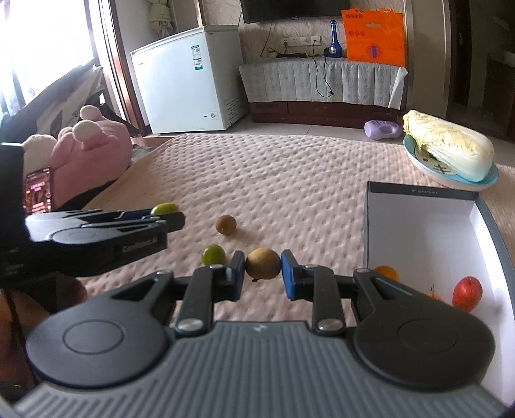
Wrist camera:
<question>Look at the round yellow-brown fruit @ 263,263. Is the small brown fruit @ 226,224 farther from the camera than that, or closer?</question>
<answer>Farther</answer>
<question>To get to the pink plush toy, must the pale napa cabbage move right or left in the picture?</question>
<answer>Left</answer>
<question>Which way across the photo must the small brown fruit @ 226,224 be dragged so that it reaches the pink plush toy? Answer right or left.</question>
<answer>Left</answer>
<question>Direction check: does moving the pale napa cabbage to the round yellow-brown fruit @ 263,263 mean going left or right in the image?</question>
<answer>Left</answer>
